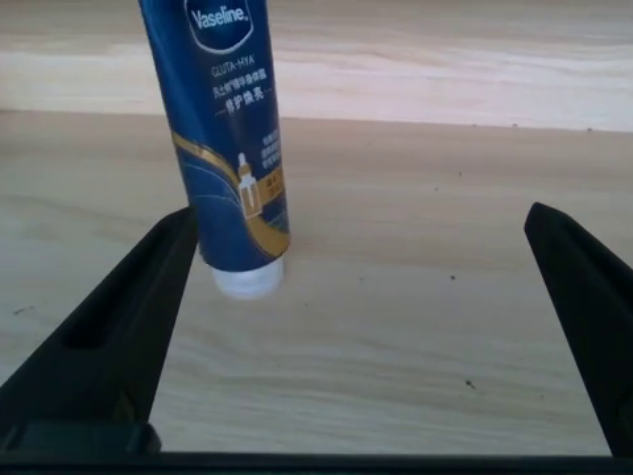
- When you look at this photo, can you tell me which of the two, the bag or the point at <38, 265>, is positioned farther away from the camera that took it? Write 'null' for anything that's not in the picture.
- null
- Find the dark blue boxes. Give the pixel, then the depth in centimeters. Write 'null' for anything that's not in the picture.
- null
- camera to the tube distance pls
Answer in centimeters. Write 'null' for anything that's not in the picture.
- 23.8cm
